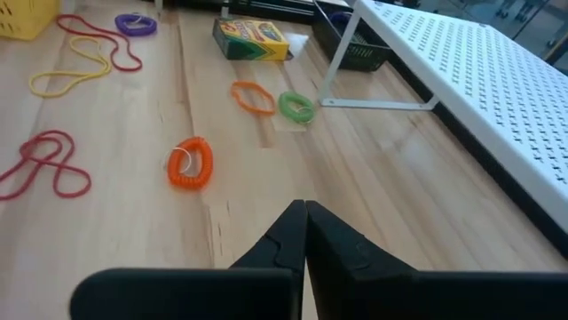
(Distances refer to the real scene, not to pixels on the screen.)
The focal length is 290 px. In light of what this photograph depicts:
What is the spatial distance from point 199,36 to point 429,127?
0.377 meters

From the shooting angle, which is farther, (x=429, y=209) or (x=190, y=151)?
(x=429, y=209)

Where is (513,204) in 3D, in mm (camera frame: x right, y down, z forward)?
(299, 55, 367)

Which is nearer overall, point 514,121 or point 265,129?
point 514,121

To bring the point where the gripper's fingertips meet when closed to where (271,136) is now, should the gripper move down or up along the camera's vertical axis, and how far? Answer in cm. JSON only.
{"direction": "up", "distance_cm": 4.7}

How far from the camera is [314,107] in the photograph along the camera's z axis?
391 mm

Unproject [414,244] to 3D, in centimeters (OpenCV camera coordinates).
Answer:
(13.1, 8.2, 28.1)

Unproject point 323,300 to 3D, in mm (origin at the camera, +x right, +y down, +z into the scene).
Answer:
(11, 37, 76)

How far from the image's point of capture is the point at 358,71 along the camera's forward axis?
499mm

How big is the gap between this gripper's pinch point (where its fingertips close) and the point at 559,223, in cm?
15.2

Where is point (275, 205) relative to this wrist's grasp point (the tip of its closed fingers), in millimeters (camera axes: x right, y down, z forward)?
(-16, 23, 159)

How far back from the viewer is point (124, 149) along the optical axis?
265mm

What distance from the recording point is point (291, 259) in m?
0.063

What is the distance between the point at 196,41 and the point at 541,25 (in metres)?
4.691

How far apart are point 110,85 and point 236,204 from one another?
0.200m

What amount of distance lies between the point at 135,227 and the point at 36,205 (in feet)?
0.236

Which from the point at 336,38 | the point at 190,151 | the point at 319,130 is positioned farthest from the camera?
the point at 336,38

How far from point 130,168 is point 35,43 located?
220 mm

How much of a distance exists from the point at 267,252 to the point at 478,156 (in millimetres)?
448

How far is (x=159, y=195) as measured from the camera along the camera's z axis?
0.802 ft

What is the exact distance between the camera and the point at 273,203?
0.270 meters

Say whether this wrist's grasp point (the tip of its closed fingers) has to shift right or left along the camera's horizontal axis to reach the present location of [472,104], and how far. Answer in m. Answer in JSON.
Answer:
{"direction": "right", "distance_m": 0.125}

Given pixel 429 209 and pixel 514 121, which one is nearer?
pixel 514 121

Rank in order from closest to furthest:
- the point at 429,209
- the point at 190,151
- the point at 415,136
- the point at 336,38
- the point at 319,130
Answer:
the point at 190,151, the point at 429,209, the point at 319,130, the point at 415,136, the point at 336,38

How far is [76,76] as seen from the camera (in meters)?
0.312

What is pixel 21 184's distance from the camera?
0.219 metres

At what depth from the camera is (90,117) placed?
0.279 metres
